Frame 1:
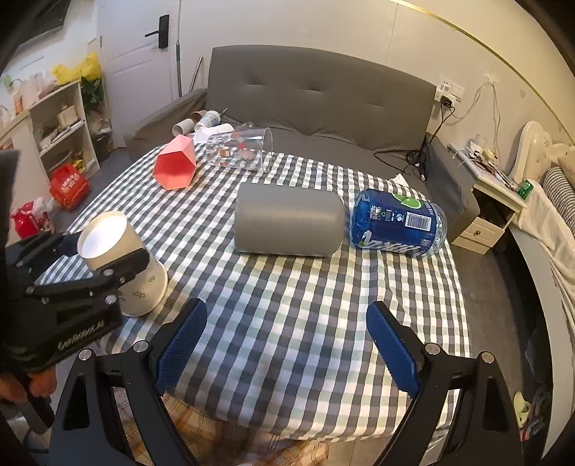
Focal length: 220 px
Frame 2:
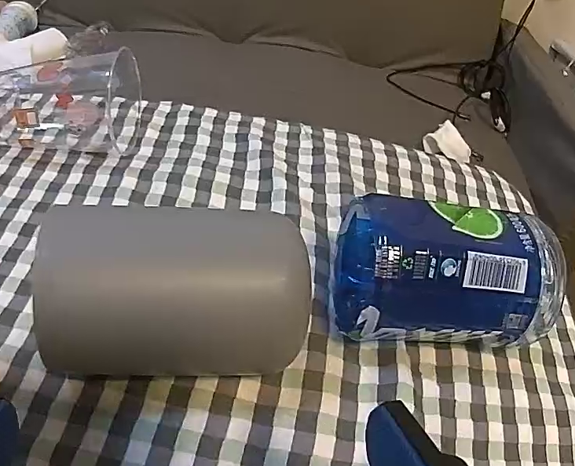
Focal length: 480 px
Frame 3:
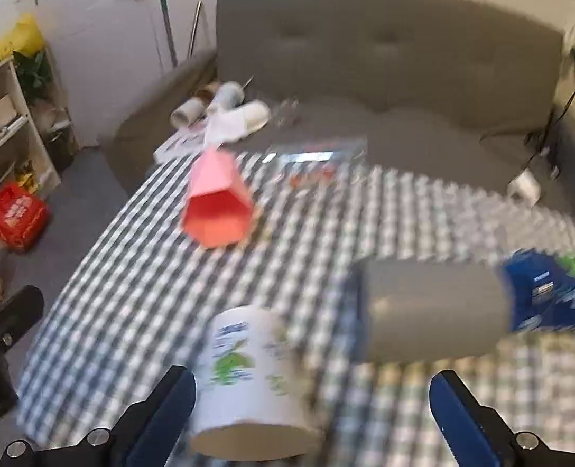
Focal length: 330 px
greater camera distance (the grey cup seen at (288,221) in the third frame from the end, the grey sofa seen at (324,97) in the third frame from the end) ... the grey sofa
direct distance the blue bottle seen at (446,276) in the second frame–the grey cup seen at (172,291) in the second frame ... 11.6 centimeters
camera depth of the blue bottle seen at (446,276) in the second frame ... 20.3 centimeters
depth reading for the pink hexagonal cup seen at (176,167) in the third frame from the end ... 28.0 centimeters
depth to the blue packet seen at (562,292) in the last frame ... 17.4 centimeters
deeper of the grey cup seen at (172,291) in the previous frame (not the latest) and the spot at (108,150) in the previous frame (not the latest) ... the spot at (108,150) in the previous frame (not the latest)
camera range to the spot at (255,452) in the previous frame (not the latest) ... 18.7 centimeters
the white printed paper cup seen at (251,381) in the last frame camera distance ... 15.1 centimeters
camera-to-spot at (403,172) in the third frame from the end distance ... 84.5 centimeters
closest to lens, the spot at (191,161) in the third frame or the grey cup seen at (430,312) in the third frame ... the grey cup seen at (430,312) in the third frame
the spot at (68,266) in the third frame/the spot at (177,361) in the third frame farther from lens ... the spot at (68,266) in the third frame
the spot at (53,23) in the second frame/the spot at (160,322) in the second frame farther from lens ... the spot at (53,23) in the second frame
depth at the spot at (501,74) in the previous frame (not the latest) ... 96.1 centimeters
